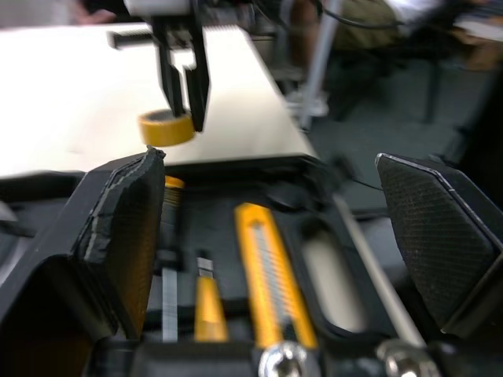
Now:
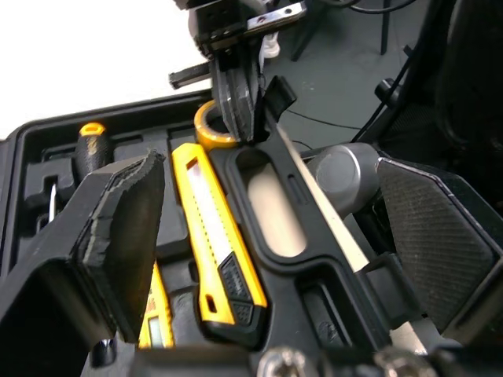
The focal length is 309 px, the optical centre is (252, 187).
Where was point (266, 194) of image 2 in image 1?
[324, 261]
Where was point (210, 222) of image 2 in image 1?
[271, 284]
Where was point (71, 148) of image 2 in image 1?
hidden
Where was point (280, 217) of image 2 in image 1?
[338, 286]
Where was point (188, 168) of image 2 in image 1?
[250, 228]
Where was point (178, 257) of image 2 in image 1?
[238, 314]
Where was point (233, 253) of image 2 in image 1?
[292, 318]
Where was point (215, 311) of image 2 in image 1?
hidden
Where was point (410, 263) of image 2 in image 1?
on the gripper
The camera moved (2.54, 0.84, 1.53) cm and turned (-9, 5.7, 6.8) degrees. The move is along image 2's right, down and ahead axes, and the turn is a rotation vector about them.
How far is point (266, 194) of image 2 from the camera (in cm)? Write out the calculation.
Match in image 1: (324, 261)
Lens distortion: small
With the camera's turn undone = (324, 261) rotated by (9, -5.7, -6.8) degrees = (296, 204)
Parallax in x = 296 - 266 = 30 px
Pixels from centre = 296 - 252 = 44 px
Depth = (focal length * move right - pixels from centre * move ahead) / parallax = (309 * 2.54 - 44 * 1.53) / 30 = (784.86 - 67.32) / 30 = 717.54 / 30 = 23.9 cm
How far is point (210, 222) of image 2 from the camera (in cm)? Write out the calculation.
Match in image 1: (271, 284)
Lens distortion: small
With the camera's turn undone = (271, 284) rotated by (9, -5.7, -6.8) degrees = (248, 232)
Parallax in x = 248 - 210 = 38 px
Pixels from centre = 248 - 252 = -4 px
Depth = (focal length * move right - pixels from centre * move ahead) / parallax = (309 * 2.54 - (-4) * 1.53) / 38 = (784.86 - (-6.12)) / 38 = 790.98 / 38 = 20.8 cm
